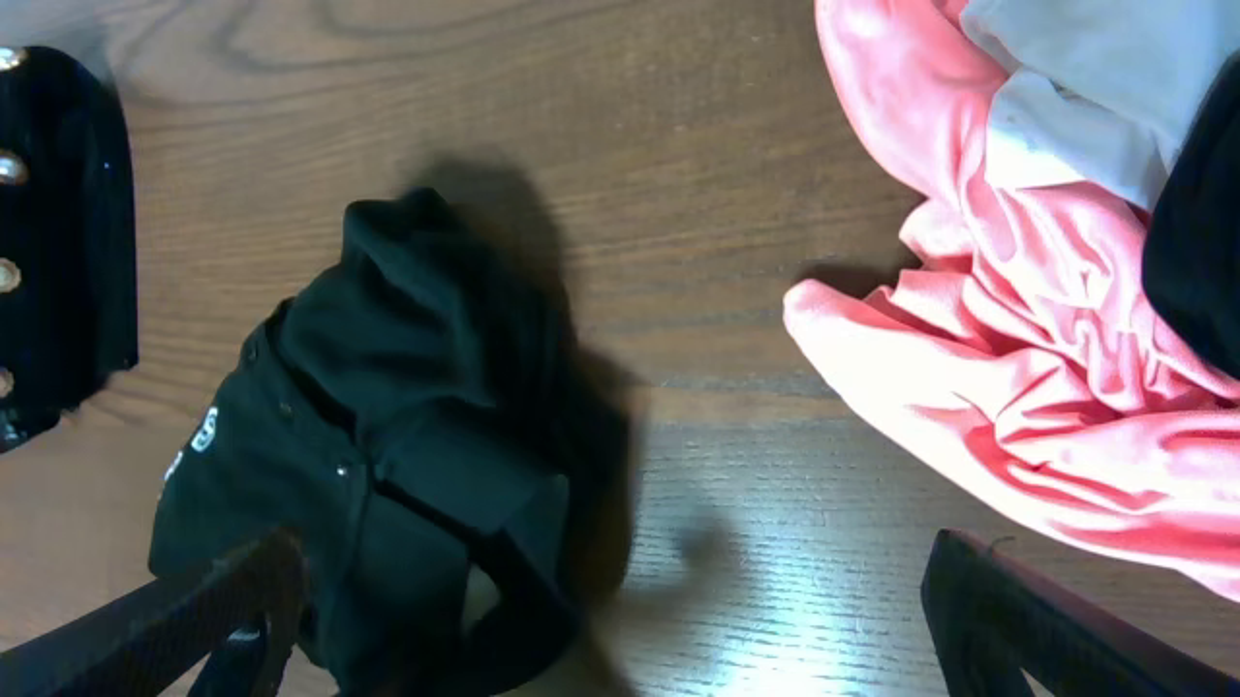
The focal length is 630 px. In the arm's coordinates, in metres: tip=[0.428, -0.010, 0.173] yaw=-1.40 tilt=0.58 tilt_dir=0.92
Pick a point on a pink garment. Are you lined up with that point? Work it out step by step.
Pink garment: at (1014, 366)
Going straight down, the gripper lands at: (792, 423)
Gap right in the image ~ 0.075 m
Gap up in the image ~ 0.028 m
Image right, in the arm's axes = (cos(yaw), sin(yaw)) = (cos(-1.40), sin(-1.40)) = (0.170, -0.985)
Image up, in the arm's axes = (-sin(yaw), cos(yaw)) = (0.985, 0.170)
Move = gap right * image right + gap up * image up = 0.075 * (0.170, -0.985) + 0.028 * (0.985, 0.170) = (0.040, -0.069) m
Target = tip + move = (0.428, -0.010) + (0.040, -0.069) = (0.468, -0.079) m
Length of the move = sqrt(0.040**2 + (-0.069)**2) = 0.080 m
Lined up (within 0.02 m)? 0.080 >= 0.02, so no
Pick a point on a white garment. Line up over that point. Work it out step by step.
White garment: at (1113, 60)
Going straight down, the gripper lands at: (792, 423)
Gap right in the image ~ 0.095 m
Gap up in the image ~ 0.117 m
Image right, in the arm's axes = (cos(yaw), sin(yaw)) = (cos(-1.40), sin(-1.40)) = (0.170, -0.985)
Image up, in the arm's axes = (-sin(yaw), cos(yaw)) = (0.985, 0.170)
Move = gap right * image right + gap up * image up = 0.095 * (0.170, -0.985) + 0.117 * (0.985, 0.170) = (0.131, -0.074) m
Target = tip + move = (0.428, -0.010) + (0.131, -0.074) = (0.559, -0.084) m
Length of the move = sqrt(0.131**2 + (-0.074)**2) = 0.150 m
Lined up already (within 0.02 m)? 0.150 >= 0.02, so no
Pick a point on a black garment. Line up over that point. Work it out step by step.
Black garment: at (411, 436)
Going straight down, the gripper lands at: (792, 423)
Gap right in the image ~ -0.148 m
Gap up in the image ~ -0.007 m
Image right, in the arm's axes = (cos(yaw), sin(yaw)) = (cos(-1.40), sin(-1.40)) = (0.170, -0.985)
Image up, in the arm's axes = (-sin(yaw), cos(yaw)) = (0.985, 0.170)
Move = gap right * image right + gap up * image up = -0.148 * (0.170, -0.985) + (-0.007) * (0.985, 0.170) = (-0.032, 0.145) m
Target = tip + move = (0.428, -0.010) + (-0.032, 0.145) = (0.396, 0.135) m
Length of the move = sqrt((-0.032)**2 + 0.145**2) = 0.148 m
Lined up already (within 0.02 m)? 0.148 >= 0.02, so no
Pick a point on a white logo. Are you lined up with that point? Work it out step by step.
White logo: at (204, 436)
Going straight down, the gripper lands at: (792, 423)
Gap right in the image ~ -0.282 m
Gap up in the image ~ -0.017 m
Image right, in the arm's axes = (cos(yaw), sin(yaw)) = (cos(-1.40), sin(-1.40)) = (0.170, -0.985)
Image up, in the arm's axes = (-sin(yaw), cos(yaw)) = (0.985, 0.170)
Move = gap right * image right + gap up * image up = -0.282 * (0.170, -0.985) + (-0.017) * (0.985, 0.170) = (-0.065, 0.275) m
Target = tip + move = (0.428, -0.010) + (-0.065, 0.275) = (0.363, 0.265) m
Length of the move = sqrt((-0.065)**2 + 0.275**2) = 0.283 m
Lined up (within 0.02 m)? 0.283 >= 0.02, so no
